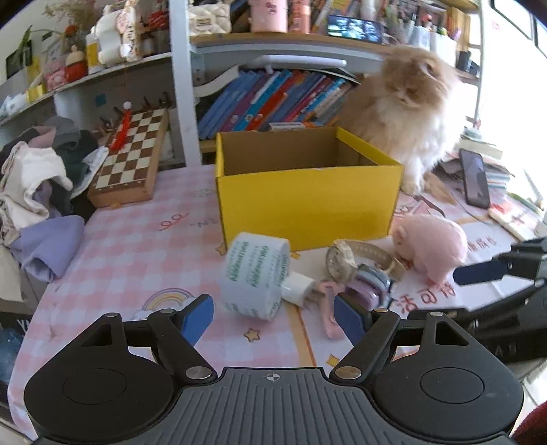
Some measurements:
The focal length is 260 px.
What's the straight distance from point <412, 272> over to point <439, 300> (millimetres)? Digits only.
Answer:
55
the depth at the desk at <137, 240> (millimetres)? Digits only.
Answer:
365
How far is the chessboard at <132, 159> located from point <216, 219> (millimetres)? Digits only.
Answer:
256
Need depth of the fluffy cat at <407, 113> from the camera. Report lengths in millimetres. Digits only.
Answer:
363
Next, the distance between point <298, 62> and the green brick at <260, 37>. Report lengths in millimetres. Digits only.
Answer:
Not visible
